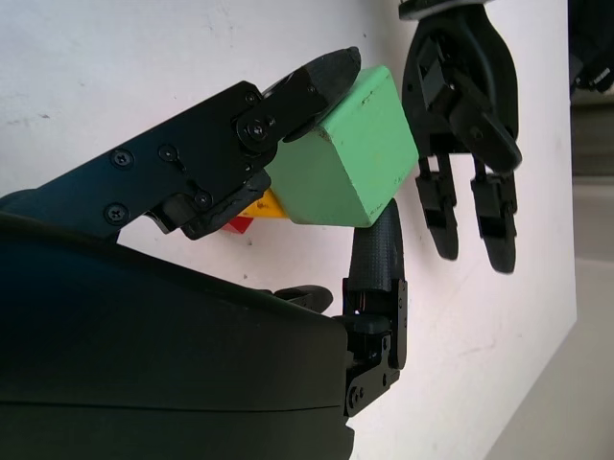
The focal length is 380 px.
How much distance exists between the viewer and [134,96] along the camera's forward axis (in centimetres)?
22.5

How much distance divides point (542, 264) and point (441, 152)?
17.84 inches

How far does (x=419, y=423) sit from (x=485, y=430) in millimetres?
216

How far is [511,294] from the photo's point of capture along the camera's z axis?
0.60 meters

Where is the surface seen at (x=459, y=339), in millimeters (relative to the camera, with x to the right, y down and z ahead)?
(198, 150, 517)

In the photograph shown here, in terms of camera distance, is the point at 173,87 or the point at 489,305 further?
the point at 489,305

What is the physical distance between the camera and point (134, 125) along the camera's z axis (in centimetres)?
22.7

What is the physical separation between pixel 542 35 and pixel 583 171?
2220 millimetres

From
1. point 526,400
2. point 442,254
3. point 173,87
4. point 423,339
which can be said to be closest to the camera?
point 173,87

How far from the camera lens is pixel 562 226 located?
694 mm

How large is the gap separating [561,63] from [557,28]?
0.05 metres

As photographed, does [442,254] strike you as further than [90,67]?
Yes

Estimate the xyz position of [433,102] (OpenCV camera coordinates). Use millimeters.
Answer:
(86, -94, 273)

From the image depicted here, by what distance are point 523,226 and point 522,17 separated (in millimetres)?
297

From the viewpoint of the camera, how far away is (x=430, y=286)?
17.87 inches

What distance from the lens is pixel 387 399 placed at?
430 millimetres

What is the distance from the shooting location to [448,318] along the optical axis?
0.49 metres

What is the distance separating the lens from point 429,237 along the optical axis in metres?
0.44

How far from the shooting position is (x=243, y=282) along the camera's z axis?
0.29 m

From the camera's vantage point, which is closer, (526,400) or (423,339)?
(423,339)

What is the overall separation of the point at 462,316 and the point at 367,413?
19.5cm

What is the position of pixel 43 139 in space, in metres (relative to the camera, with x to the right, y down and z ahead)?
(-0.145, -0.049, 0.199)

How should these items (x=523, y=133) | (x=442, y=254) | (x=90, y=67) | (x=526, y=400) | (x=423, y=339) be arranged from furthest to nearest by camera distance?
(x=526, y=400)
(x=523, y=133)
(x=423, y=339)
(x=442, y=254)
(x=90, y=67)
